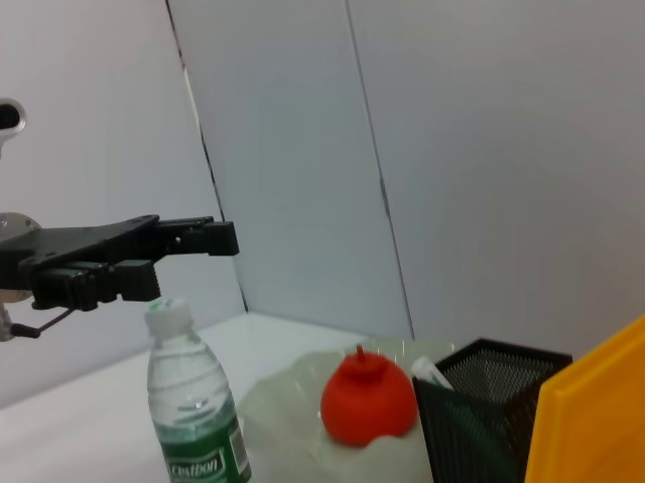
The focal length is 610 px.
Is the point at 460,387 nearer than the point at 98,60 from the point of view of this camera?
Yes

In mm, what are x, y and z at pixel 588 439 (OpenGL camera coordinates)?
(140, -106, -334)

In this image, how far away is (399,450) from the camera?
433 mm

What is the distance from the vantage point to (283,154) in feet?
2.775

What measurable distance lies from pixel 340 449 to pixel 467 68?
36.6cm

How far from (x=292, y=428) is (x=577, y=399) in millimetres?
300

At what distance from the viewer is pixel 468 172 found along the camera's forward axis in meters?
0.608

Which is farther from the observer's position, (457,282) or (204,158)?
(204,158)

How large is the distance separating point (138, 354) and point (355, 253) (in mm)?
399

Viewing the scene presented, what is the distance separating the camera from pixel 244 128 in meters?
0.903

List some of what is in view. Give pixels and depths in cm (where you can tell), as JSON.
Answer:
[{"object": "bottle", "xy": [192, 404], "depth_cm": 44.3}, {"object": "mesh holder", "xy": [484, 404]}, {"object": "orange", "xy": [368, 397], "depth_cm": 52.8}, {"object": "yellow bin", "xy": [595, 413], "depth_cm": 33.7}]

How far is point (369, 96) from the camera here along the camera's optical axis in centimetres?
68.3

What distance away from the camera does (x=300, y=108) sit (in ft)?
2.577

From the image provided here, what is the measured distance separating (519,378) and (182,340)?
9.41 inches

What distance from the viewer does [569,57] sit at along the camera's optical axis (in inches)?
19.56

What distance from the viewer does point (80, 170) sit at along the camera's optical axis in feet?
2.943

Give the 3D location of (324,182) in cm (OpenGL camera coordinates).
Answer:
(-0.7, 7.9, -79.3)

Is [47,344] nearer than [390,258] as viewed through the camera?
No
